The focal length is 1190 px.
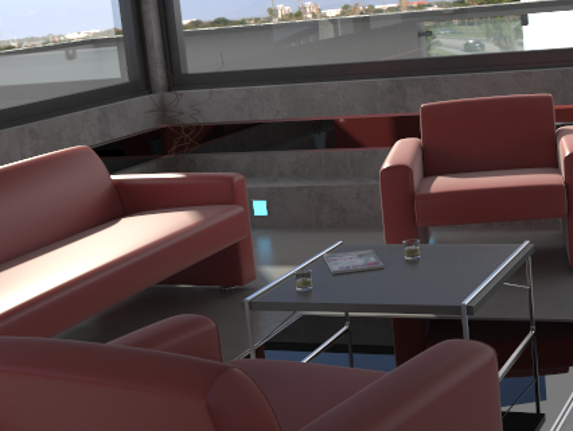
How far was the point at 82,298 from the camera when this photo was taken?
17.1 ft

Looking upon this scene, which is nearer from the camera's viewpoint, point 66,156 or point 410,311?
point 410,311

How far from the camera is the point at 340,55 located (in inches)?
337

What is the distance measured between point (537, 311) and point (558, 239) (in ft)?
5.05

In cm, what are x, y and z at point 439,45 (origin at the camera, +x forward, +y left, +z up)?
(823, -106, 118)

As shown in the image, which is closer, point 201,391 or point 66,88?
point 201,391

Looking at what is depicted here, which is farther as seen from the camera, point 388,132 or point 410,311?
point 388,132

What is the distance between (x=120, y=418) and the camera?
8.97ft

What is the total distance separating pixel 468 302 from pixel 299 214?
3869 mm

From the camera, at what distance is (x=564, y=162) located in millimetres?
6284

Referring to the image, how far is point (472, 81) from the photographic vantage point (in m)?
7.99

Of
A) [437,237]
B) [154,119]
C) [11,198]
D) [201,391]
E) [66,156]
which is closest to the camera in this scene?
[201,391]

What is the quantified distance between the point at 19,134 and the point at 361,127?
237cm

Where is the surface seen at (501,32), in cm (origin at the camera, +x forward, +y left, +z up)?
(803, -145, 123)

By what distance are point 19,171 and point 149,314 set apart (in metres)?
1.03

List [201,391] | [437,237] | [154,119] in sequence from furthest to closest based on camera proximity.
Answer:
[154,119] → [437,237] → [201,391]

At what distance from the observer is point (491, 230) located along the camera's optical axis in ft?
25.0

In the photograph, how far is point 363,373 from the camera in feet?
11.7

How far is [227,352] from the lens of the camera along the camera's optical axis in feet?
18.6

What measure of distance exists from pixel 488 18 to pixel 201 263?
2.75 meters

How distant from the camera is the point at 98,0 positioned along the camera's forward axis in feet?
28.1

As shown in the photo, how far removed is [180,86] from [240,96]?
57 cm

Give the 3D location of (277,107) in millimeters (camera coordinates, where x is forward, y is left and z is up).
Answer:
(8644, 62, 784)
